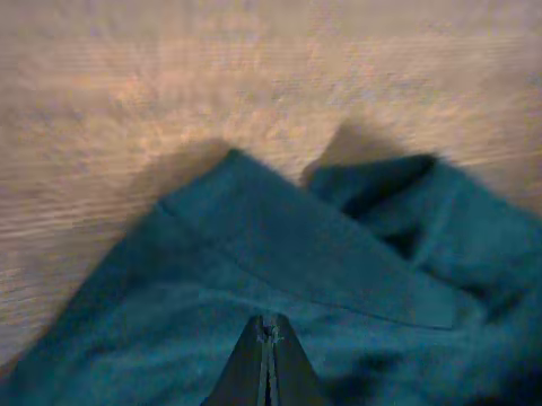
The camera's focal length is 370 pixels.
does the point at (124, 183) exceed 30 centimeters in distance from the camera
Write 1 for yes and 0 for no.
0
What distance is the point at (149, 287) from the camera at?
Approximately 12.3 centimeters.
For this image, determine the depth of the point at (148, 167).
Approximately 12.9 centimeters.
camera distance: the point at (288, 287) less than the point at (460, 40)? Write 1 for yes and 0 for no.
1
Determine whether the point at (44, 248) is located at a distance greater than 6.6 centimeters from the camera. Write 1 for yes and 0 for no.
1
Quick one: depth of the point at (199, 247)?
Approximately 12.6 centimeters.
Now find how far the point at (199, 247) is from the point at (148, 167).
Approximately 3.4 centimeters.
